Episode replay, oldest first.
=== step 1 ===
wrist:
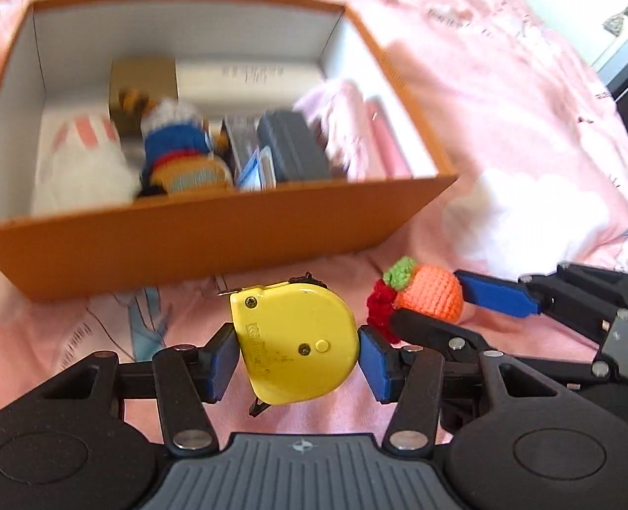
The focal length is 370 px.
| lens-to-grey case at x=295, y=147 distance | 24.7 cm |
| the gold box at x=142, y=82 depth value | 25.8 cm |
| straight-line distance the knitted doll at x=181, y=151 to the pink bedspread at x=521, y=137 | 30.0 cm |
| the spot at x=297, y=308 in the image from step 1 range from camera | 13.3 cm |
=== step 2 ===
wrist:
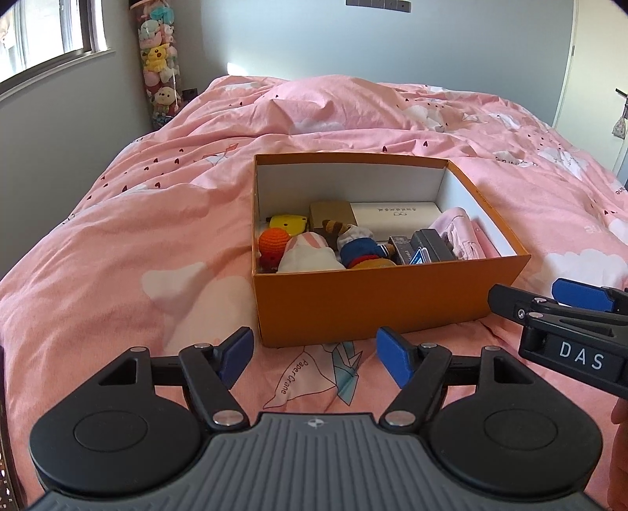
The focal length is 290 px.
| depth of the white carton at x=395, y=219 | 42.2 cm |
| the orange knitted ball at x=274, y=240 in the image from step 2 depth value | 35.0 cm |
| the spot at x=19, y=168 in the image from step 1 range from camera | 19.6 cm |
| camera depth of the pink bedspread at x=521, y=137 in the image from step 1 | 29.9 cm |
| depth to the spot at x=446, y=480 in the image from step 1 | 5.1 cm |
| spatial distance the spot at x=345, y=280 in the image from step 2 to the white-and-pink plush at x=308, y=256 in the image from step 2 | 7.3 cm |
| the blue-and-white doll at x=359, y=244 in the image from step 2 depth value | 34.1 cm |
